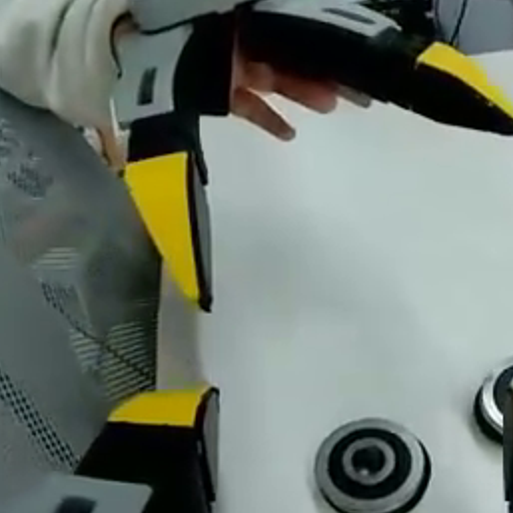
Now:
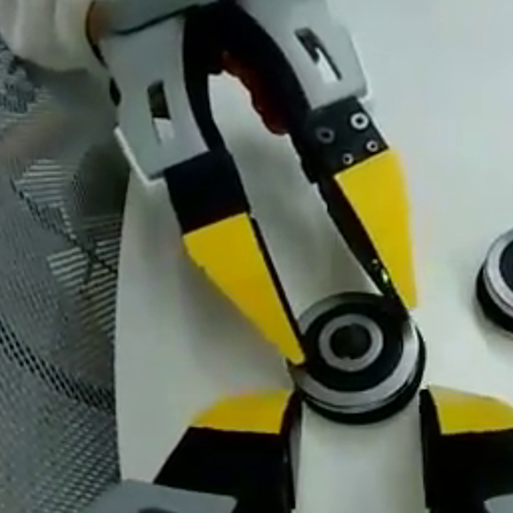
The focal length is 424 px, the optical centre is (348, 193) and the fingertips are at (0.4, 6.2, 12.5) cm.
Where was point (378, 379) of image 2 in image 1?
[391, 489]
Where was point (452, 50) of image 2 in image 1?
[453, 170]
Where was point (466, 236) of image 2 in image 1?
[466, 366]
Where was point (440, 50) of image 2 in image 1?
[441, 171]
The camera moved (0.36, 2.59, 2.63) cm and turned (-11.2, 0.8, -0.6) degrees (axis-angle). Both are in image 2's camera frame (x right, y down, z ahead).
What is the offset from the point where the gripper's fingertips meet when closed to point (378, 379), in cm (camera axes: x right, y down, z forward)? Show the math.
In image 1: (391, 489)
Lens distortion: too large to triangulate
Depth: about 11.6 cm
Right of the camera: about 0.9 cm
Down from the camera: about 5.5 cm
Offset = (right, down, depth) - fingertips = (0.9, 5.5, 11.6) - (0.4, 6.2, 12.5) = (0.5, -0.7, -0.9) cm
Would closing now pinch that exact spot? yes
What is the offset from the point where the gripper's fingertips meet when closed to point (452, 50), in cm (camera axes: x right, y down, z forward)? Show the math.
In image 1: (453, 170)
Lens distortion: too large to triangulate
Depth: about 31.5 cm
Right of the camera: about 8.2 cm
Down from the camera: about -11.3 cm
Offset = (right, down, depth) - fingertips = (8.2, -11.3, 31.5) - (0.4, 6.2, 12.5) = (7.8, -17.5, 19.0) cm
Would closing now pinch that exact spot? no
